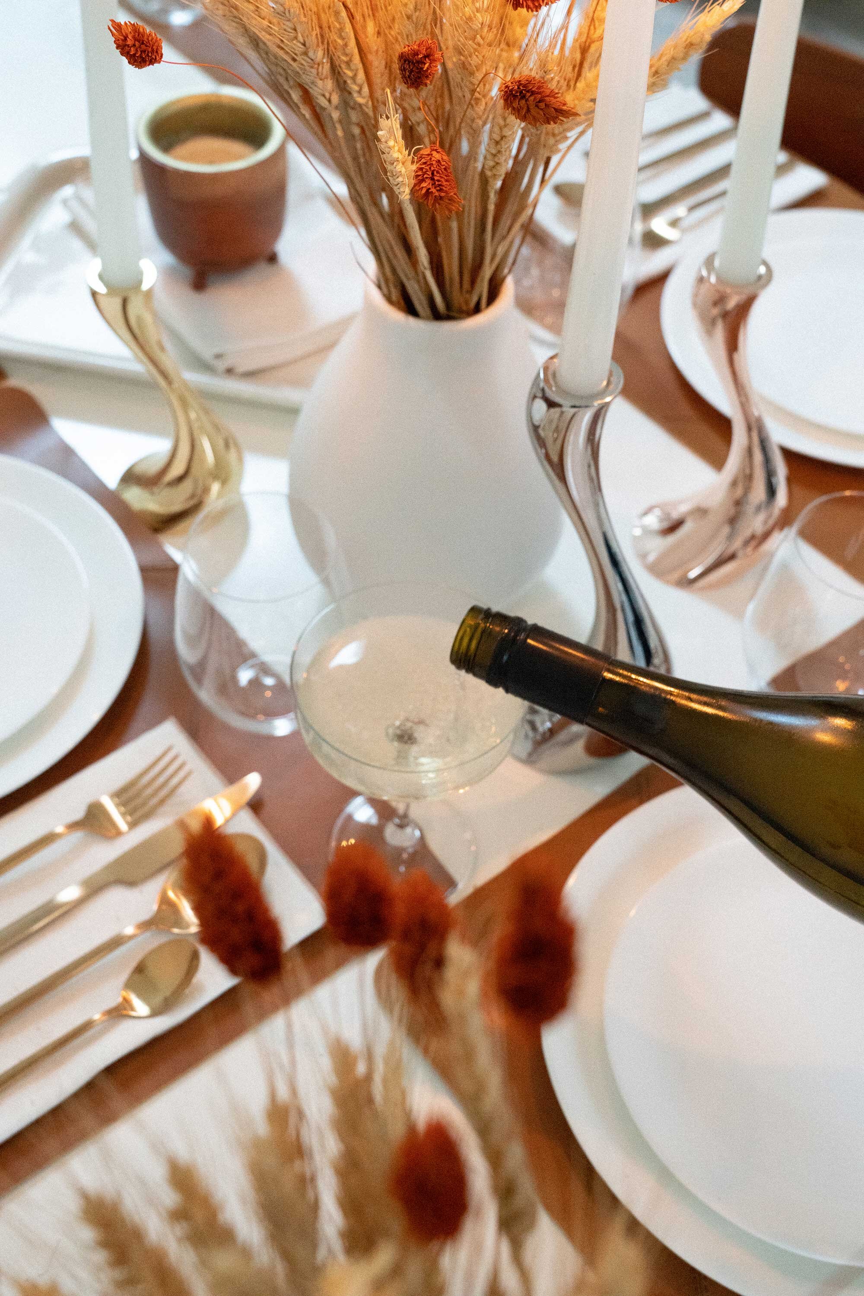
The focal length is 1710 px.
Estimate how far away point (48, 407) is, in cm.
96.9
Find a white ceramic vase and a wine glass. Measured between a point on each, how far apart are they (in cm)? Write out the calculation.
White ceramic vase: at (428, 450), depth ≈ 79.4 cm
Wine glass: at (401, 723), depth ≈ 76.8 cm
Difference across the image ≈ 12.6 cm
Depth difference = 79.4 - 76.8 = 2.6 cm
Straight-line distance = sqrt(difference across the image^2 + depth difference^2) = sqrt(12.6^2 + 2.6^2) = 12.9 cm
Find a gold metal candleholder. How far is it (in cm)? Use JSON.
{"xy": [745, 473], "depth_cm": 90.6}
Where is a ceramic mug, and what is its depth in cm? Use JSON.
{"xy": [215, 180], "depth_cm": 95.1}
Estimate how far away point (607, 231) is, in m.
0.689
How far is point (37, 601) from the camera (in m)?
0.854
